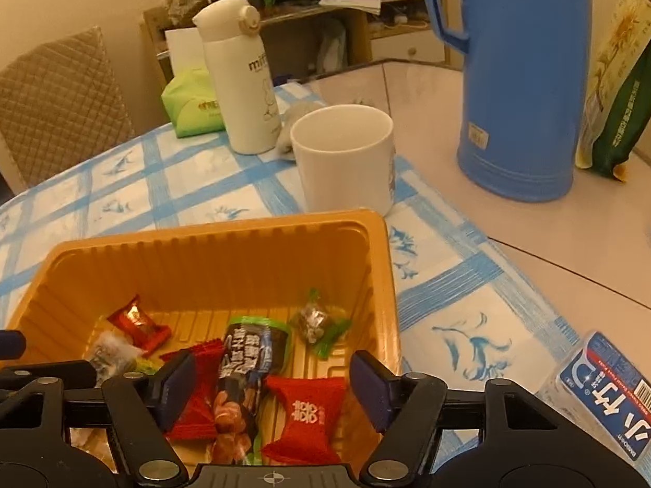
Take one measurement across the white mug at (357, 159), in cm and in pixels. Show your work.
Actual span ≈ 7.9 cm
Endpoints: (293, 156), (394, 161)
Span in the image = √((394 - 293)² + (161 - 156)²) = 101 px
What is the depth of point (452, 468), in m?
0.054
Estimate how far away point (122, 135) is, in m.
1.123
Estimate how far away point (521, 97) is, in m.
0.261
